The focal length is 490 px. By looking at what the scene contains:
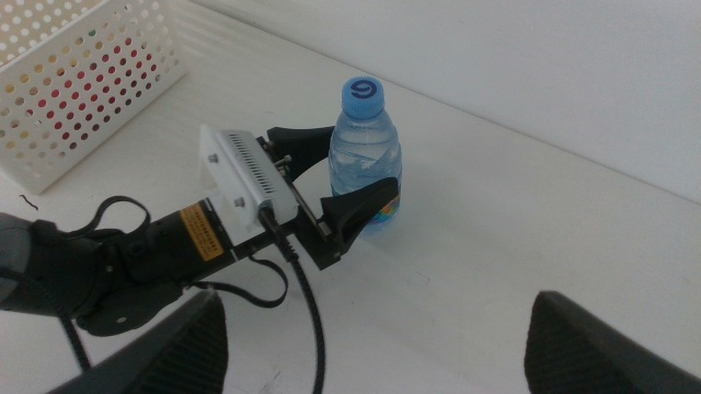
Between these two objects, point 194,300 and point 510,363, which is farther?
point 510,363

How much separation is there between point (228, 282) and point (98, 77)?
0.251 meters

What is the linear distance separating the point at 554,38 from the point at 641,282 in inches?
9.14

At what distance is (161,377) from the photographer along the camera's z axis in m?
0.085

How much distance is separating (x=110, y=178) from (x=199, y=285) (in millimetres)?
174

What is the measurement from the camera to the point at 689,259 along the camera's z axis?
1.495 ft

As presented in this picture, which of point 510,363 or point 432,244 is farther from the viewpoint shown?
point 432,244

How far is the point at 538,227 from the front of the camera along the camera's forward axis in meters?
0.479

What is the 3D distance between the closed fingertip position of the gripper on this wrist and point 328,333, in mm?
315

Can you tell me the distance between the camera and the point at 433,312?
431mm

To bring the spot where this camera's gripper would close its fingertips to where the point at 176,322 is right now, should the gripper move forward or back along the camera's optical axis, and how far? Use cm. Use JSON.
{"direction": "back", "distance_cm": 2.0}

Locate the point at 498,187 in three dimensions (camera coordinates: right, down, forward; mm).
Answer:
(159, -13, 508)

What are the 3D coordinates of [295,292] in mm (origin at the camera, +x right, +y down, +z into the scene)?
(-43, 83, 445)

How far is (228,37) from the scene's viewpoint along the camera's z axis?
0.664 meters

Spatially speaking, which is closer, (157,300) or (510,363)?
(157,300)

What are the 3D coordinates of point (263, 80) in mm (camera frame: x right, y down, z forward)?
(-99, -148, 612)

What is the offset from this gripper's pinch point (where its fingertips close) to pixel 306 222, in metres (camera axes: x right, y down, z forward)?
(-0.034, -0.016, 0.228)

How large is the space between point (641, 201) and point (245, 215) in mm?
402

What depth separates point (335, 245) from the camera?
1.159 ft

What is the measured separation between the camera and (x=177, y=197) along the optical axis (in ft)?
1.671

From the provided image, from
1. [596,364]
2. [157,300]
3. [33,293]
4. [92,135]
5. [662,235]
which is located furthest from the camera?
[92,135]

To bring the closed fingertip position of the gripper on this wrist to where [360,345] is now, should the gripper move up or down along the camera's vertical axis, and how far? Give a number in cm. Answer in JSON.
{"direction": "down", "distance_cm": 9.0}

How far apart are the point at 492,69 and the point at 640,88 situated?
5.32 inches

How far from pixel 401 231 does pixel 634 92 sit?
0.794 ft

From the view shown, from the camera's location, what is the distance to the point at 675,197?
0.496 metres

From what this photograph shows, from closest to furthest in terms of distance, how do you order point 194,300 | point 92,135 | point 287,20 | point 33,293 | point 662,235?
point 194,300
point 33,293
point 662,235
point 92,135
point 287,20

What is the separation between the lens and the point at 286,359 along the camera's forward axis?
41.0 centimetres
